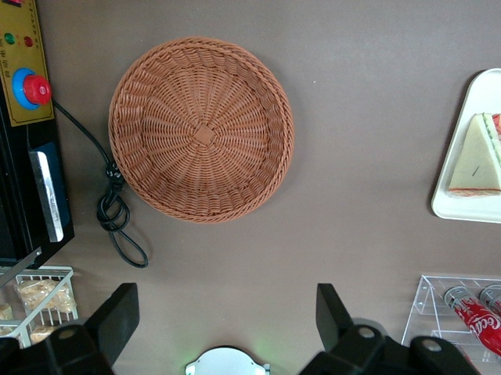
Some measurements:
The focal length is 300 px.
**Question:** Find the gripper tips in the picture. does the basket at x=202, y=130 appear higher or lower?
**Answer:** higher

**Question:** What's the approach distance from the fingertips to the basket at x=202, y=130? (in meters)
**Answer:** 0.364

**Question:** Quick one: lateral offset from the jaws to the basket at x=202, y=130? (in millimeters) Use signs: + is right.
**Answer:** -70

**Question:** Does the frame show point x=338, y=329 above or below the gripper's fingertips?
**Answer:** below

